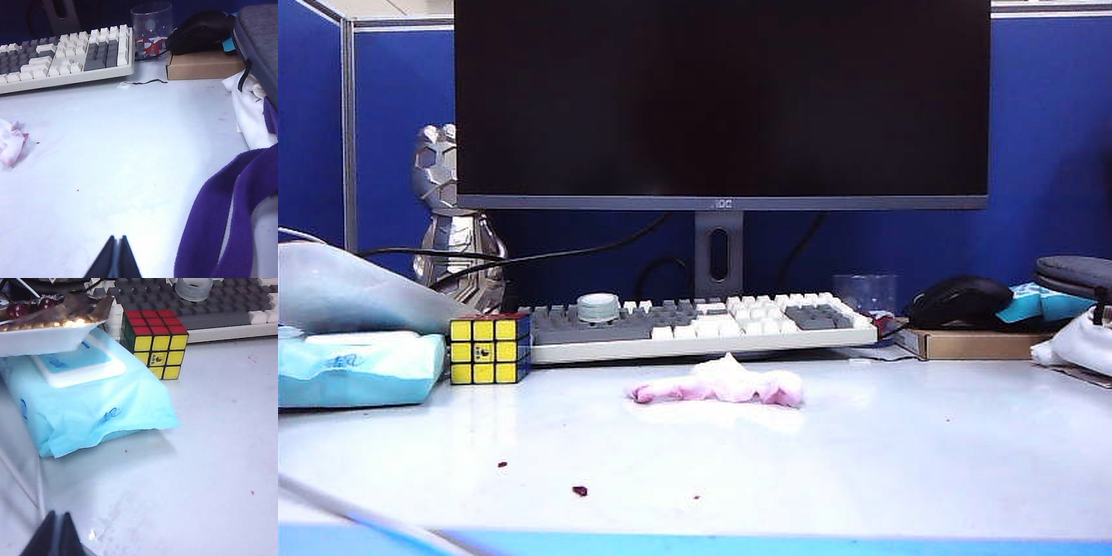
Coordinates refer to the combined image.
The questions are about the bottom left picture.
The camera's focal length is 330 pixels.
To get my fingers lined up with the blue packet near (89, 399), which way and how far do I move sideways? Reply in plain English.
6 millimeters right, more or less.
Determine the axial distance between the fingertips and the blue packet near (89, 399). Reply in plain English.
I'd say 148 millimeters.
